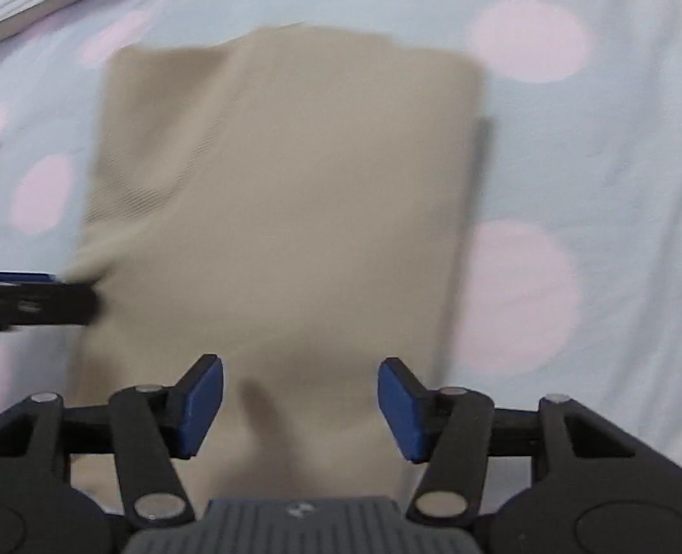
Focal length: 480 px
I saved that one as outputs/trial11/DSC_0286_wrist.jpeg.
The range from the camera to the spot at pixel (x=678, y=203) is 6.8 inches.
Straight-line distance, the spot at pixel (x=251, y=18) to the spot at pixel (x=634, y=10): 9.7 inches.
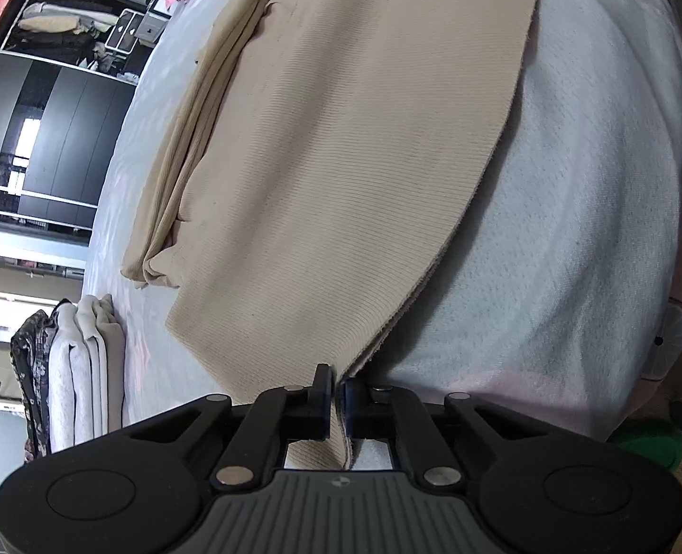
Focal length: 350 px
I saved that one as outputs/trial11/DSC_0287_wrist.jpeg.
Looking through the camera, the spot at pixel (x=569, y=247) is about 3.7 inches away.
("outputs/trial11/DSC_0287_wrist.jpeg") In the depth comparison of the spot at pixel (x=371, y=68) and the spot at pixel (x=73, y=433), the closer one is the spot at pixel (x=371, y=68).
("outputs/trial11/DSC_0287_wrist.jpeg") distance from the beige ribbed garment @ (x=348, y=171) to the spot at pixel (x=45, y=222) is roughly 103.0 inches
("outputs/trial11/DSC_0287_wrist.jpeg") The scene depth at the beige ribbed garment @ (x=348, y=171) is 6.3 inches.
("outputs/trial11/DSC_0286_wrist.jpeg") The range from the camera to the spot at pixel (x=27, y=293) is 6.9 inches.
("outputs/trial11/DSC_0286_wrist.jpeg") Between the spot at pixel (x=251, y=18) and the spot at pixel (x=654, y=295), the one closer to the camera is the spot at pixel (x=654, y=295).
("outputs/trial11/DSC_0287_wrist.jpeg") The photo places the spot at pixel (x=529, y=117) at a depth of 4.2 inches.
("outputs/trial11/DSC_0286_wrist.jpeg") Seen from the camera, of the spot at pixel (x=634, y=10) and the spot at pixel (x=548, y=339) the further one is the spot at pixel (x=634, y=10).
